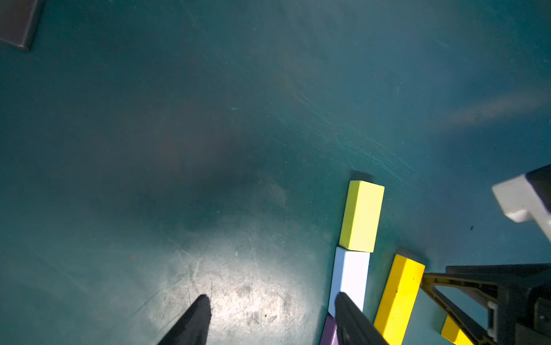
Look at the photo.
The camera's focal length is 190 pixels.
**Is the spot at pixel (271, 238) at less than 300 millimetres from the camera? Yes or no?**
yes

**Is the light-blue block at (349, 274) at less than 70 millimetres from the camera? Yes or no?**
no

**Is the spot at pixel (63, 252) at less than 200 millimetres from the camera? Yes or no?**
yes

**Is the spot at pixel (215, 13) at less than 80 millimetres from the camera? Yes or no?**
no

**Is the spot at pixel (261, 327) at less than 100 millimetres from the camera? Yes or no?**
no

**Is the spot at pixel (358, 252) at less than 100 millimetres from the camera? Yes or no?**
no

